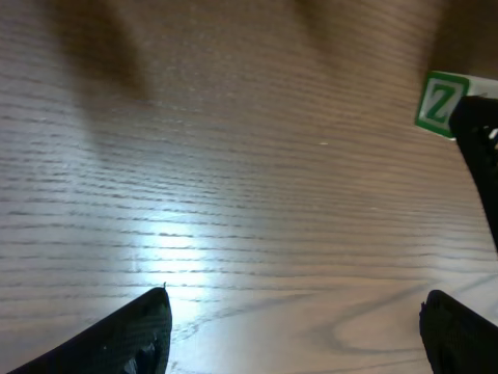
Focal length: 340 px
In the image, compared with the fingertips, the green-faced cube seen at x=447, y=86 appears higher.
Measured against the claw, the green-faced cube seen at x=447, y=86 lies right.
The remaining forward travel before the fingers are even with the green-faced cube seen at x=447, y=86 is 4.0 inches.
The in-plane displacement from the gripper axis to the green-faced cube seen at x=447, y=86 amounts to 3.0 inches to the right and 1.7 inches up.
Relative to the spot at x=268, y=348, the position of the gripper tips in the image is higher.
